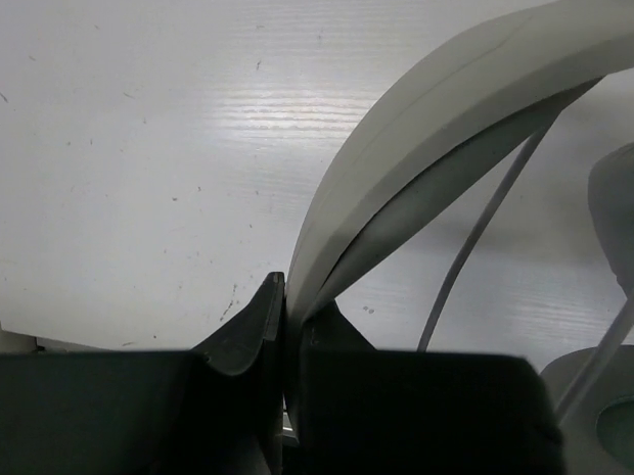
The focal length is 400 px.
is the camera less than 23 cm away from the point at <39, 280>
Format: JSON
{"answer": false}
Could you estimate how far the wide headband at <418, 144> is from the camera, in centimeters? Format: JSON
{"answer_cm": 8.3}
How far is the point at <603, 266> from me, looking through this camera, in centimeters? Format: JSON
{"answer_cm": 28.6}
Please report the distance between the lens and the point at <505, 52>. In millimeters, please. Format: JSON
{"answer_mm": 83}
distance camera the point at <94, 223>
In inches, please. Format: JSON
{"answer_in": 14.4}
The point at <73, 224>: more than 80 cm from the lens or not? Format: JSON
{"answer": false}
